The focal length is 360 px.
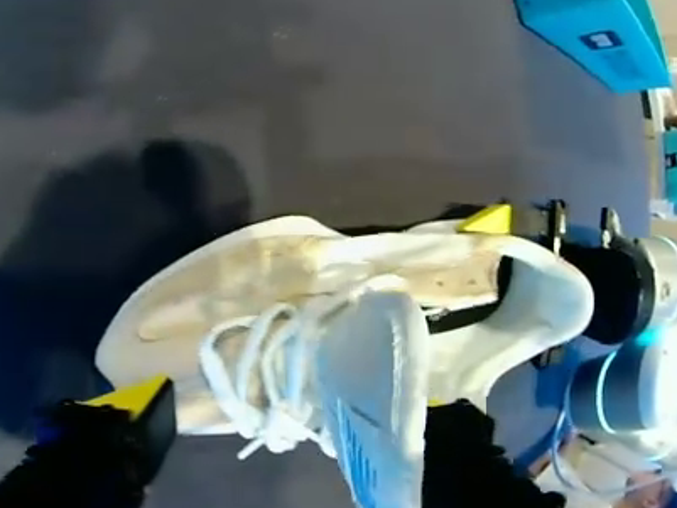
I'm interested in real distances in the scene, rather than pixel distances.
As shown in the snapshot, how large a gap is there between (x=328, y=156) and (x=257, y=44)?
0.279 ft

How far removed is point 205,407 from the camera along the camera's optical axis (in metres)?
0.138

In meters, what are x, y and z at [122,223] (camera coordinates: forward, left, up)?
(0.171, 0.118, 0.017)

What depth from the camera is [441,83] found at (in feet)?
0.853

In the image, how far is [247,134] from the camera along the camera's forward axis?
0.197 meters

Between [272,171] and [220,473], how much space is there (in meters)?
0.221

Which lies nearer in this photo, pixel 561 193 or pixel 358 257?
pixel 358 257

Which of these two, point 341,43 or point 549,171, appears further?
point 549,171

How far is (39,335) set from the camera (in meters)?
0.153

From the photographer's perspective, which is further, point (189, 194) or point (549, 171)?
point (549, 171)

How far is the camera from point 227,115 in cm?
18.9

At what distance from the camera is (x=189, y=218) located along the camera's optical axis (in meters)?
0.189

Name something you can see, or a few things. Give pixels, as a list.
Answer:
- tongue [380, 402]

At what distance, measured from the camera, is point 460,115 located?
0.895 feet

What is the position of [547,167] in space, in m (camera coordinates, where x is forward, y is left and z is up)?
(0.349, -0.243, 0.092)

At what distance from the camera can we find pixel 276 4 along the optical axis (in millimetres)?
190

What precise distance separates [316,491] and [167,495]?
5.02 inches

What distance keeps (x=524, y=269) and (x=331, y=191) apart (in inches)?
5.81
